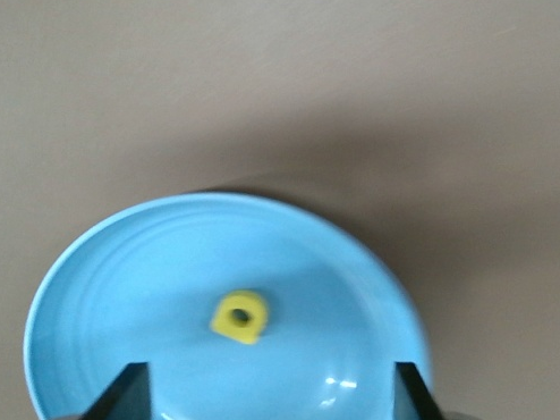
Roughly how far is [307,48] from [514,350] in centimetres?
18.8

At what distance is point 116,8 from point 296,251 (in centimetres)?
13.5

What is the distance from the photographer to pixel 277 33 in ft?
0.629

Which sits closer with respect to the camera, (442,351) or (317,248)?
(317,248)

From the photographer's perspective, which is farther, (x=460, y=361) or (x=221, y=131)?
(x=460, y=361)

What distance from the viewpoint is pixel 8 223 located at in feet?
0.745

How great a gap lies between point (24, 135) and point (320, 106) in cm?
14.1

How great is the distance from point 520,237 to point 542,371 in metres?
0.081

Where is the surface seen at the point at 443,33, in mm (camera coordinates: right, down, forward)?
(71, -77, 186)

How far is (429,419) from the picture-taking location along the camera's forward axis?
0.373 ft

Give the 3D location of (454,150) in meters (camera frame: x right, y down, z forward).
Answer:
(0.081, -0.028, 0.200)

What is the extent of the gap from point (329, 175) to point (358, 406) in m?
0.126

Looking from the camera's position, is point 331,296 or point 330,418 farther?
point 330,418

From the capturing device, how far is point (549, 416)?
23.8 cm

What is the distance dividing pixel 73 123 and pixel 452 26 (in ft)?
0.583

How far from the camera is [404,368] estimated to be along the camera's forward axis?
0.467 feet

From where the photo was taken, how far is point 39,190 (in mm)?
221

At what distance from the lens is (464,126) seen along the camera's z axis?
197mm

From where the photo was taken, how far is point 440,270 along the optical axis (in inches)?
8.57

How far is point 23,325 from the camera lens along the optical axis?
244mm

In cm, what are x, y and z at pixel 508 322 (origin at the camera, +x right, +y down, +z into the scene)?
(12.0, 5.9, 22.4)
